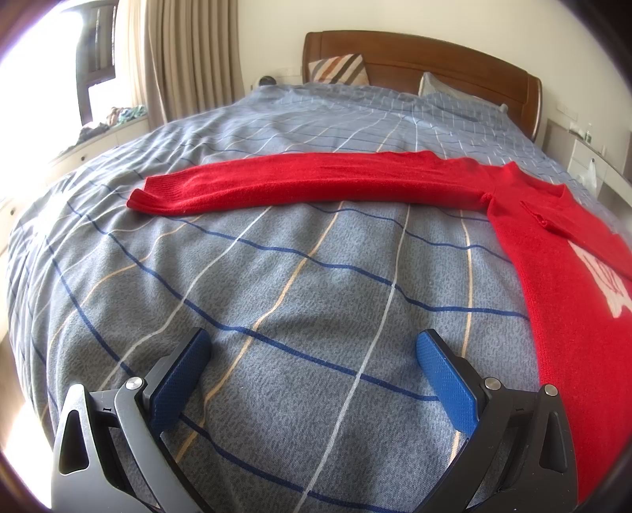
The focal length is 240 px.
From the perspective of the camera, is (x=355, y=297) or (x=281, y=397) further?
(x=355, y=297)

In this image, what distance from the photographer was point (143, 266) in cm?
11.8

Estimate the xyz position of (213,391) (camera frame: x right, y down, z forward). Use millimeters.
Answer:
(-37, 47, 75)

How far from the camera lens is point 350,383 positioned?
0.263ft

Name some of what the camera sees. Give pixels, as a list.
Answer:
- red sweater (553, 253)

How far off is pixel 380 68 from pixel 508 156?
1380mm

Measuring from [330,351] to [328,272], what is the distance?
0.043 m

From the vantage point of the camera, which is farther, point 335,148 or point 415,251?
point 335,148

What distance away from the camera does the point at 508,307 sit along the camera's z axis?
0.098m

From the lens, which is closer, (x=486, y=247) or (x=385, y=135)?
(x=486, y=247)

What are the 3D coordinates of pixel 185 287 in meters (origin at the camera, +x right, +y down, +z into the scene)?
(-0.064, 0.013, 0.109)

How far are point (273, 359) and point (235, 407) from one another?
0.93 inches

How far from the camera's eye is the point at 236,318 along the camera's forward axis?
0.098 meters

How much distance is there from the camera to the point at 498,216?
16.3 centimetres

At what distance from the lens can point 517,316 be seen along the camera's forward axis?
9.3cm

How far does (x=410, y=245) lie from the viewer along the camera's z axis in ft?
0.449

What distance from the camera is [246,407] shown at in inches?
2.78

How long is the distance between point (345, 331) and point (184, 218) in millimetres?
146
